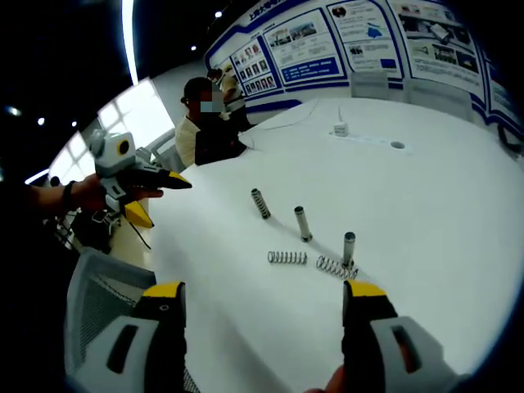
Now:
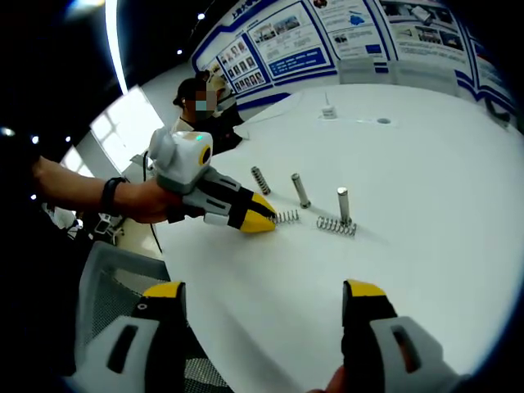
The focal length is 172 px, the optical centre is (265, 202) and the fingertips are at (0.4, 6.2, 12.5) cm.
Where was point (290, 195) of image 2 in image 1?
[290, 223]
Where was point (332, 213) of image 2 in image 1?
[334, 251]
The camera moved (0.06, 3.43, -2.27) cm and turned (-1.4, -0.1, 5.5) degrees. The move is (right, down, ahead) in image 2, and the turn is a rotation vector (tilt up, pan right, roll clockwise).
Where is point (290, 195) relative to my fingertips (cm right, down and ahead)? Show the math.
In image 1: (290, 223)
Lens distortion: small
Corrected for the turn = (290, 223) rotated by (1.4, 0.1, -5.5) degrees = (292, 216)
Parallax in y = 216 - 195 = 21 px
Pixels from centre = 216 - 202 = 14 px
Depth = (focal length · move down - pixels from centre · move ahead) / parallax = (172 · 3.43 - 14 · (-2.27)) / 21 = (589.96 - (-31.78)) / 21 = 621.74 / 21 = 29.6 cm
Right of the camera = (x - centre x) · depth / focal length = (290 - 265) · 29.6 / 172 = 4.3 cm
Down from the camera = (y - centre y) · depth / focal length = (195 - 202) · 29.6 / 172 = -1.2 cm
From the fingertips = (right, down, depth) - fingertips = (4.3, -1.2, 29.6) - (0.4, 6.2, 12.5) = (3.9, -7.4, 17.1) cm
Would the fingertips close on that exact spot? no
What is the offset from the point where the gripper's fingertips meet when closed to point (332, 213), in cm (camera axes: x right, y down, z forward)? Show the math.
In image 1: (334, 251)
Lens distortion: too large to triangulate
Depth ≈ 22.6 cm
Right of the camera ≈ 9.4 cm
Down from the camera ≈ 1.5 cm
From the fingertips = (right, down, depth) - fingertips = (9.4, 1.5, 22.6) - (0.4, 6.2, 12.5) = (9.0, -4.7, 10.1) cm
Would the fingertips close on that exact spot? no
